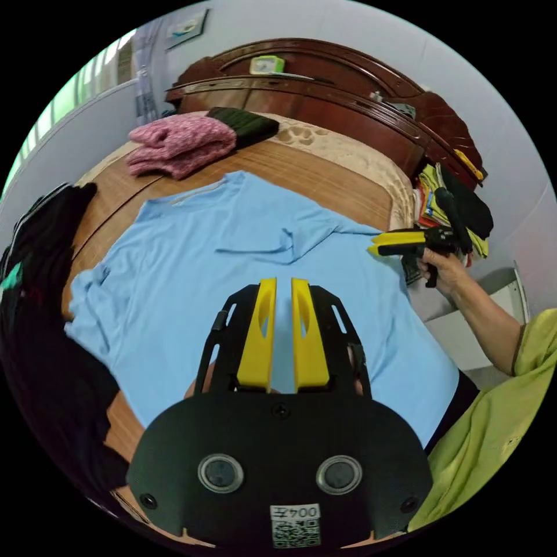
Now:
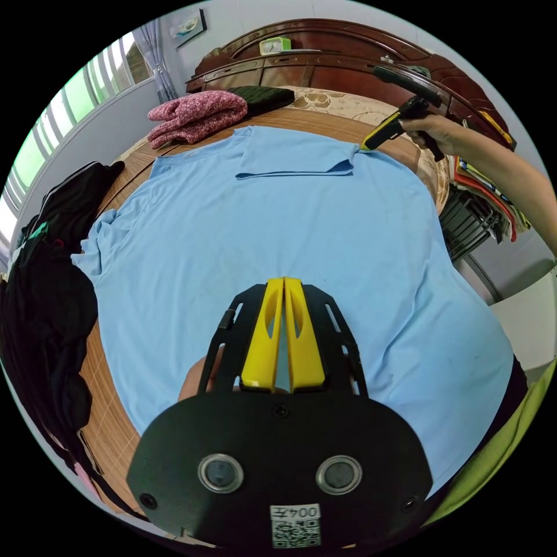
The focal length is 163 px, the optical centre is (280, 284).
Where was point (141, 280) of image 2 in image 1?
[171, 362]
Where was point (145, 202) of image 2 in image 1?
[138, 258]
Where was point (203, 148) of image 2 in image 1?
[194, 193]
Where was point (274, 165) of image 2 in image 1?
[278, 237]
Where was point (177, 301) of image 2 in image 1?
hidden
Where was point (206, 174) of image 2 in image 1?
[209, 237]
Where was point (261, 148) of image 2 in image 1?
[261, 209]
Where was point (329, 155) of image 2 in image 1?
[324, 226]
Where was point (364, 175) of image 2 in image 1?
[352, 248]
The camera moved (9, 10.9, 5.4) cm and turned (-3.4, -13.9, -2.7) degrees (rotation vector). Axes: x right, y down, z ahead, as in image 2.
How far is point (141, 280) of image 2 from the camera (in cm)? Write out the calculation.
Match in image 1: (171, 362)
Lens distortion: too large to triangulate
Depth by eye ≈ 19.7 cm
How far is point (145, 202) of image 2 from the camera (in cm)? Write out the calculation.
Match in image 1: (138, 258)
Lens distortion: too large to triangulate
Depth by eye ≈ 27.7 cm
